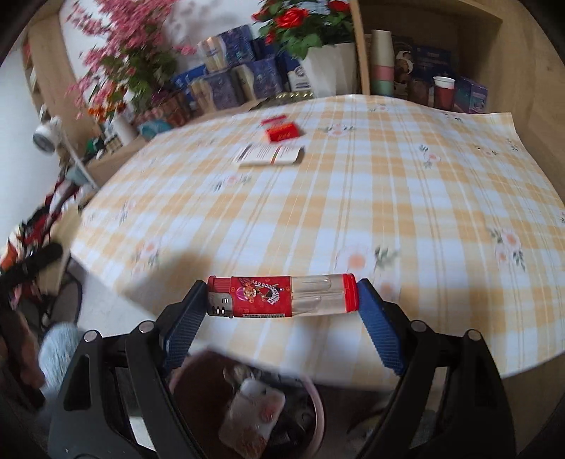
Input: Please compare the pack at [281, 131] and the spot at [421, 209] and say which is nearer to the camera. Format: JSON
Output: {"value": "spot at [421, 209]"}
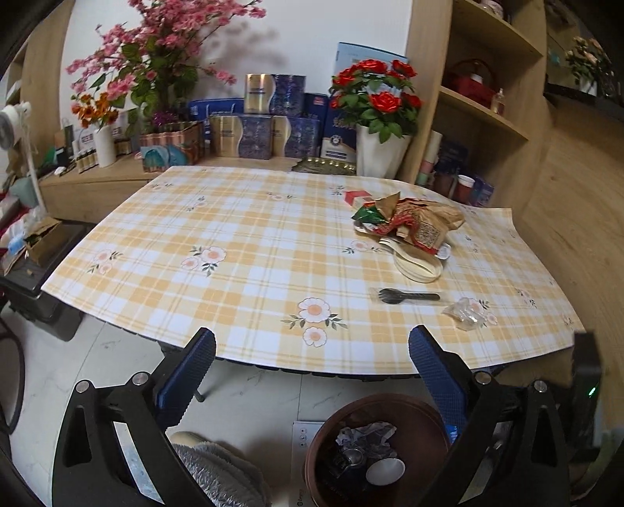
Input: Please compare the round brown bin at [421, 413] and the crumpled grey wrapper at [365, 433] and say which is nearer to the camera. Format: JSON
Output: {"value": "round brown bin"}
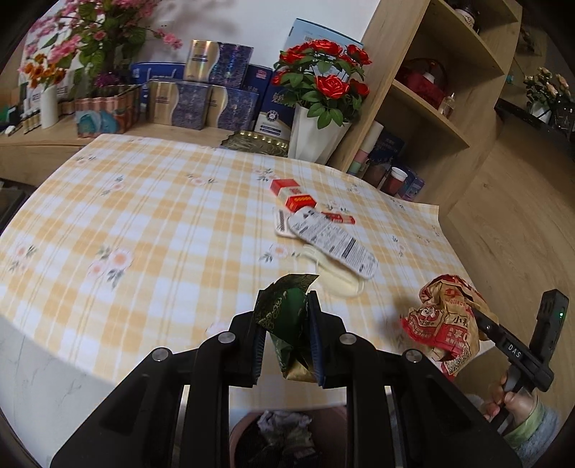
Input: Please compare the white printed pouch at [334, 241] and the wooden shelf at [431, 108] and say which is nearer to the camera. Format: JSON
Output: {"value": "white printed pouch"}
